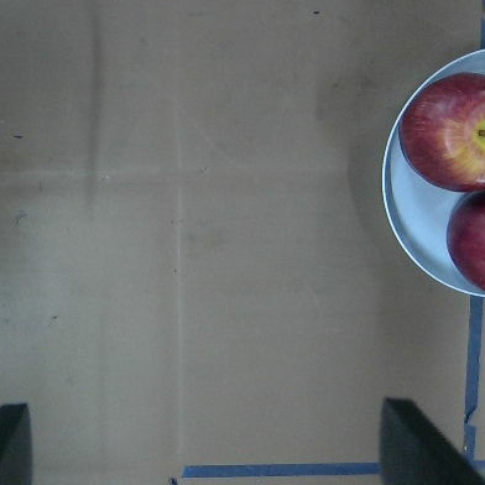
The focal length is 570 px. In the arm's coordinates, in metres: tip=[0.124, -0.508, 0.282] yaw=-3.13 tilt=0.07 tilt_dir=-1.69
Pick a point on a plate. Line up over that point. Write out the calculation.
Plate: at (420, 207)
Where the gripper would land: (176, 270)
Gap right in the image ~ 0.183 m
Gap up in the image ~ 0.044 m
Image right, in the arm's axes = (cos(yaw), sin(yaw)) = (cos(-3.13), sin(-3.13)) = (-1.000, -0.012)
Image up, in the arm's axes = (-sin(yaw), cos(yaw)) = (0.012, -1.000)
Move = gap right * image right + gap up * image up = 0.183 * (-1.000, -0.012) + 0.044 * (0.012, -1.000) = (-0.182, -0.046) m
Goal = tip + move = (0.124, -0.508) + (-0.182, -0.046) = (-0.058, -0.554) m
Distance to move = sqrt((-0.182)**2 + (-0.046)**2) = 0.188 m
Already lined up (within 0.02 m)? 0.188 >= 0.02, so no
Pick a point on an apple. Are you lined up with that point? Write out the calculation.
Apple: at (467, 130)
Where the gripper would land: (176, 270)
Gap right in the image ~ 0.183 m
Gap up in the image ~ 0.094 m
Image right, in the arm's axes = (cos(yaw), sin(yaw)) = (cos(-3.13), sin(-3.13)) = (-1.000, -0.012)
Image up, in the arm's axes = (-sin(yaw), cos(yaw)) = (0.012, -1.000)
Move = gap right * image right + gap up * image up = 0.183 * (-1.000, -0.012) + 0.094 * (0.012, -1.000) = (-0.182, -0.096) m
Goal = tip + move = (0.124, -0.508) + (-0.182, -0.096) = (-0.058, -0.604) m
Distance to move = sqrt((-0.182)**2 + (-0.096)**2) = 0.206 m
Lined up (within 0.02 m)? 0.206 >= 0.02, so no
